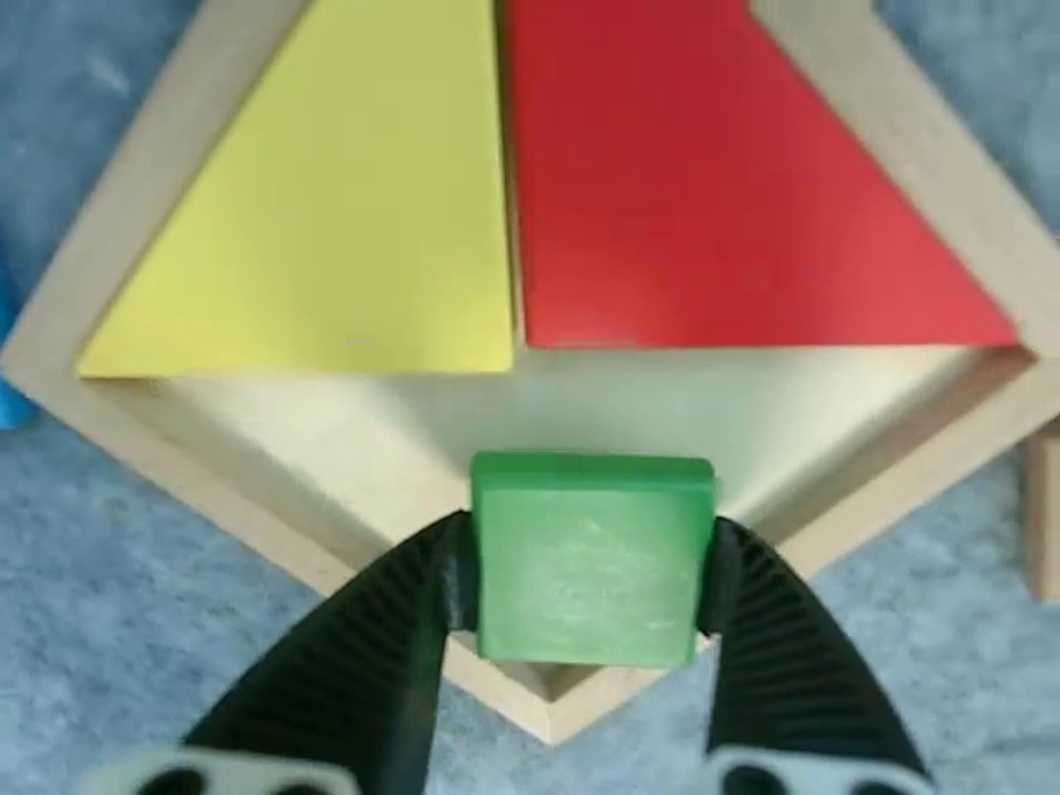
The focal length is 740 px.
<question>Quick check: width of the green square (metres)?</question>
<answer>0.034</answer>
